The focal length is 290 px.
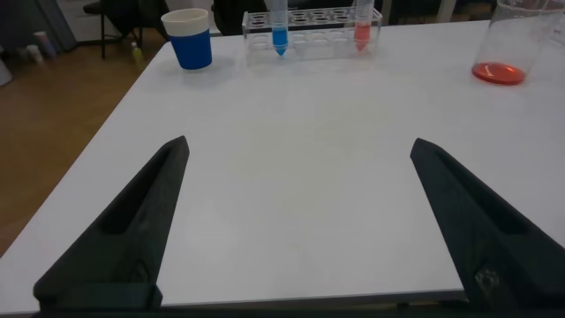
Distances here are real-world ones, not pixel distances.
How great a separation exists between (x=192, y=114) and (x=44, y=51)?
3092 millimetres

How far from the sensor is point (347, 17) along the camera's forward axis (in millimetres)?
508

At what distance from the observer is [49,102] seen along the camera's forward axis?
6.355ft

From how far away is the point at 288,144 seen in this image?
1.148ft

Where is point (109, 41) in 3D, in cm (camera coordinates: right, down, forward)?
(-162.4, -112.4, 273.7)

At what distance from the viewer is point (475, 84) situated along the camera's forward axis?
1.414 feet

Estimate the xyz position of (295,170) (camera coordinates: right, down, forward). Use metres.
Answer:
(0.020, 0.014, 0.315)

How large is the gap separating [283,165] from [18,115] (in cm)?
229.0

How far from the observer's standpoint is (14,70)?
2400 millimetres

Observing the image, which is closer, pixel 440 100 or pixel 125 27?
pixel 440 100

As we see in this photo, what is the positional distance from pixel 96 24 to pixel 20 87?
92.3cm

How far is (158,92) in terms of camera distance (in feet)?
1.515

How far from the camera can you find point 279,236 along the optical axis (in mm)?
256

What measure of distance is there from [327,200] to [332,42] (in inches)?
13.35

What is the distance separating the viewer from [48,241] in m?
0.264

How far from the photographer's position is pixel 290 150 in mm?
341

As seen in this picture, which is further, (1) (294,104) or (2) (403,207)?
(1) (294,104)

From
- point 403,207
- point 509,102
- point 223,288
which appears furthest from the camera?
point 509,102

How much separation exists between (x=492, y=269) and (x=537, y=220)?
24.7cm

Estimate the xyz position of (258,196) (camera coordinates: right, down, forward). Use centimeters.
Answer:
(-2.0, 3.9, 29.1)

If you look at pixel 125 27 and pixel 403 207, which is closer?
pixel 403 207

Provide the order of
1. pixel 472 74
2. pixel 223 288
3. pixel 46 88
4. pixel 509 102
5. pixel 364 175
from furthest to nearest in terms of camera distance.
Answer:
1. pixel 46 88
2. pixel 472 74
3. pixel 509 102
4. pixel 364 175
5. pixel 223 288

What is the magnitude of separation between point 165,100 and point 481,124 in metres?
0.444
